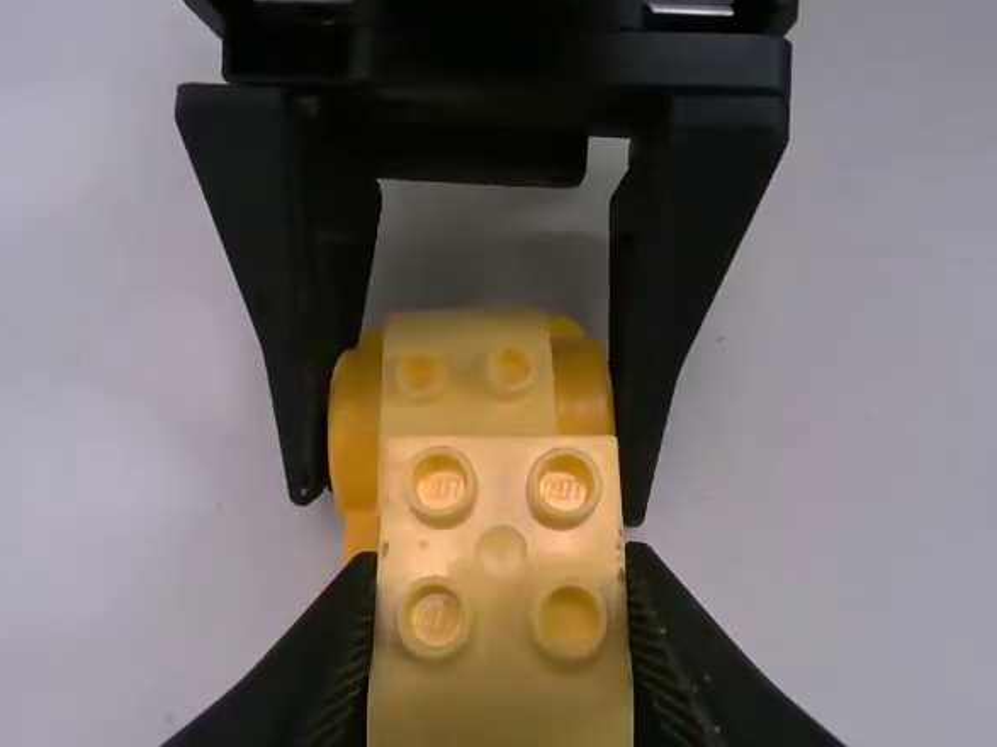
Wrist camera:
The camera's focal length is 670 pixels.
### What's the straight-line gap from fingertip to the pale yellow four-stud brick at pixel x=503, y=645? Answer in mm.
The pale yellow four-stud brick at pixel x=503, y=645 is 13 mm away.

